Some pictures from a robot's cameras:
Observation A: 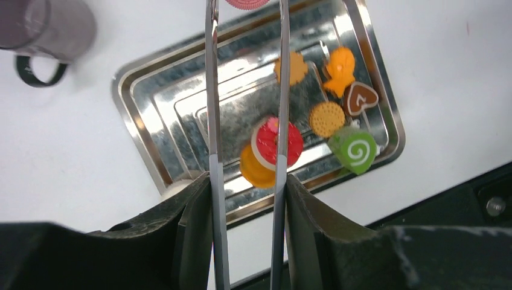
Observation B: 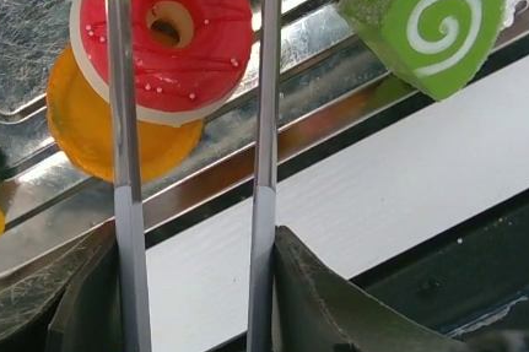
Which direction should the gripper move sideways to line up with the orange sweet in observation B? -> Left.
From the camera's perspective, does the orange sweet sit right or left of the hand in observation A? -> Right.
